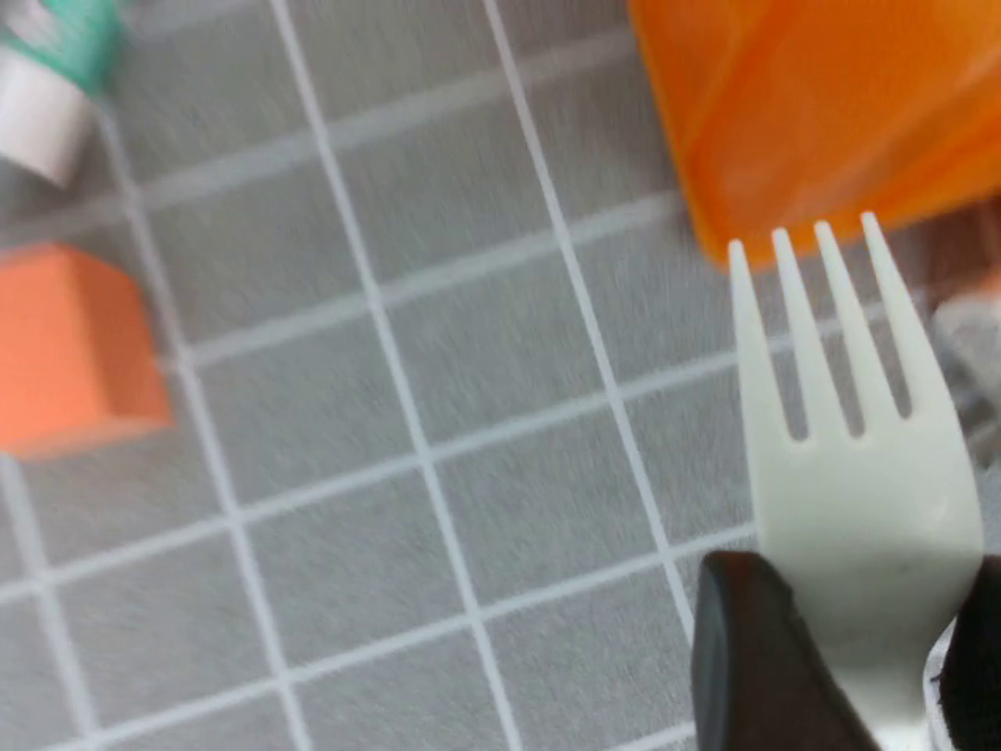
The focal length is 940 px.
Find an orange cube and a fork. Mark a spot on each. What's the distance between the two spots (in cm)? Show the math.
Orange cube: pixel (82, 382), depth: about 20.8 cm
Fork: pixel (870, 528), depth: about 11.6 cm
Gap across the image: about 13.7 cm
Depth gap = 20.8 - 11.6 = 9.2 cm
Total distance = sqrt(gap across the image^2 + depth gap^2) = sqrt(13.7^2 + 9.2^2) = 16.5 cm
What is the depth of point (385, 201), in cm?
24.1
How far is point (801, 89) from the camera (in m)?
0.173
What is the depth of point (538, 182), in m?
0.240
